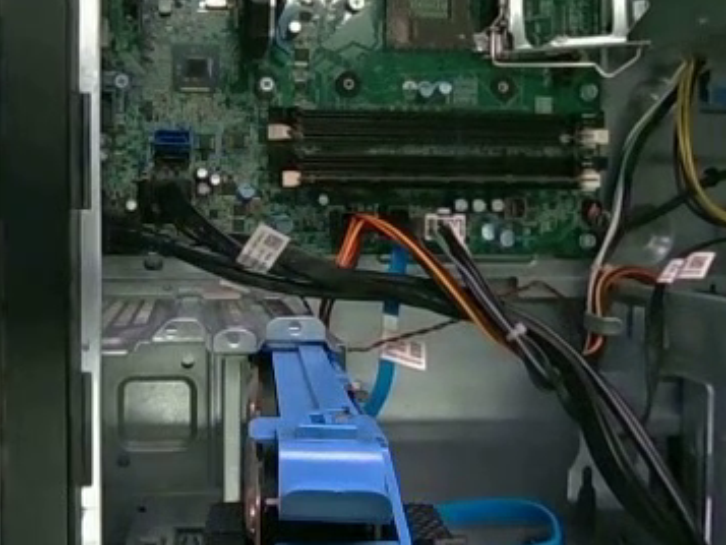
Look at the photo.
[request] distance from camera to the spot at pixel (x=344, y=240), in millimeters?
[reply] 348
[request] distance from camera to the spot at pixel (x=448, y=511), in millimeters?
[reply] 299
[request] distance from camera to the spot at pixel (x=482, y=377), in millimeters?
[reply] 423
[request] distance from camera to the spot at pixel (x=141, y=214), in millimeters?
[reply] 350
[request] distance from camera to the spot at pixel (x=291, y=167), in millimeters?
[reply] 366
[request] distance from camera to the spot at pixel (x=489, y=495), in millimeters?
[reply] 429
